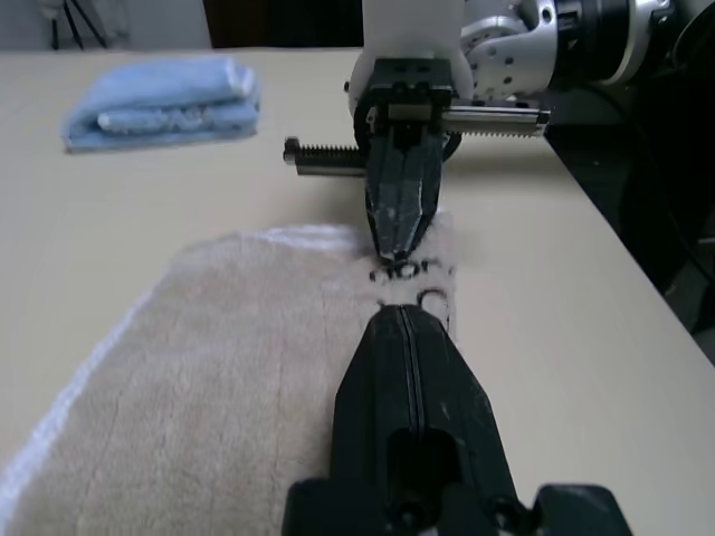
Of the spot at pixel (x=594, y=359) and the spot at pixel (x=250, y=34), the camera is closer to the spot at pixel (x=594, y=359).
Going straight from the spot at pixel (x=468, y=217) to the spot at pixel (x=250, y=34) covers 164.4 cm.
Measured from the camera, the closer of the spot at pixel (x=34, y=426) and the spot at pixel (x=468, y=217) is the spot at pixel (x=34, y=426).
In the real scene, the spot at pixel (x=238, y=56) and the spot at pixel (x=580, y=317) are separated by 61.2 cm, point to point.
